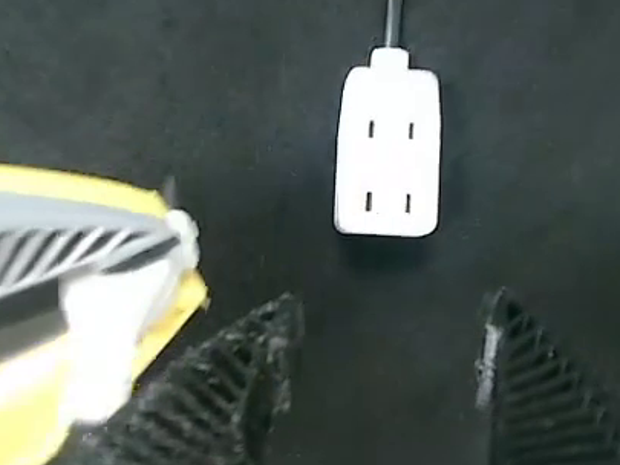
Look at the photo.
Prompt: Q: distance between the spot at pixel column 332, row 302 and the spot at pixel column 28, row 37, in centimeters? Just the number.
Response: 13.0

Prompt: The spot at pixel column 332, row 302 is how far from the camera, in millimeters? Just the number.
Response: 236

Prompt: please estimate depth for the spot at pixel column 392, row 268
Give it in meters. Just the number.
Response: 0.234

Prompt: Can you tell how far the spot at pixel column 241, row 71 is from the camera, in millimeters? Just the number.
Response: 226

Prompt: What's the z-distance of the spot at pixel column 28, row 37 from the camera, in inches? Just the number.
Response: 8.9

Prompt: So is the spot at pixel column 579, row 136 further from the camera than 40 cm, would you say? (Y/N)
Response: N

